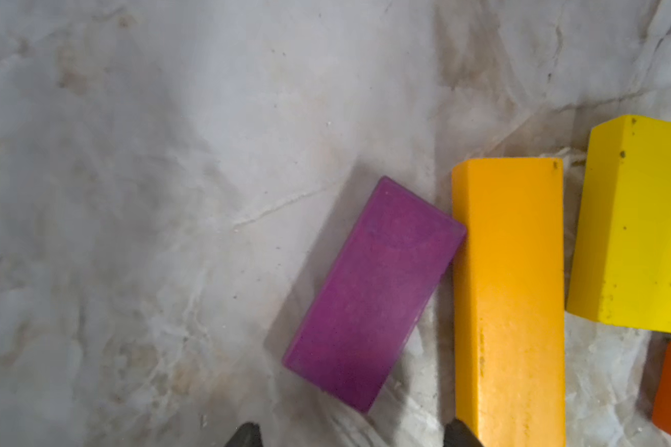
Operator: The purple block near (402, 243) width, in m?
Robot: 0.028 m.
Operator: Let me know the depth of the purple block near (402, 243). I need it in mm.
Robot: 99 mm.
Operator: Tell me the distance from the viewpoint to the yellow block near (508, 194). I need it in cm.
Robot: 10.1 cm.
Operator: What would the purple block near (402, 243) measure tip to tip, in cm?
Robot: 5.8 cm.
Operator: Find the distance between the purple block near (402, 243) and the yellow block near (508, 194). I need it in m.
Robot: 0.034 m.
